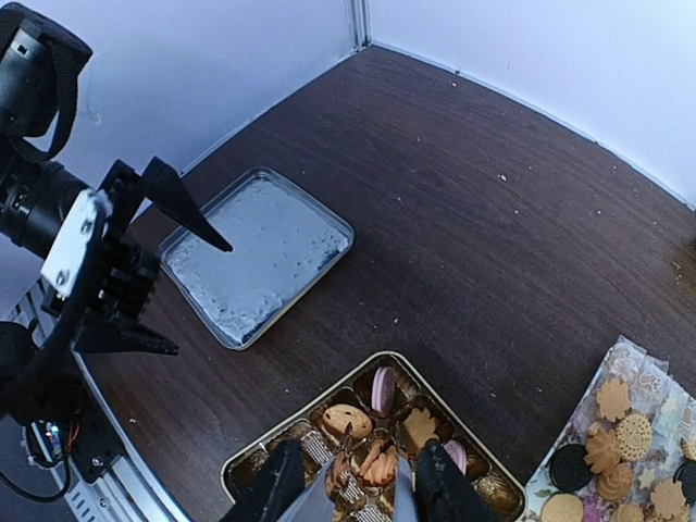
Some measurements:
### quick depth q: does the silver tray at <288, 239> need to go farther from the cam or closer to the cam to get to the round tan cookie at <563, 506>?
closer

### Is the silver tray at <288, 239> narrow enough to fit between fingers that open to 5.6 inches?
no

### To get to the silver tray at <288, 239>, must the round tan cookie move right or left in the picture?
left

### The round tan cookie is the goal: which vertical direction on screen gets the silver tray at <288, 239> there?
down

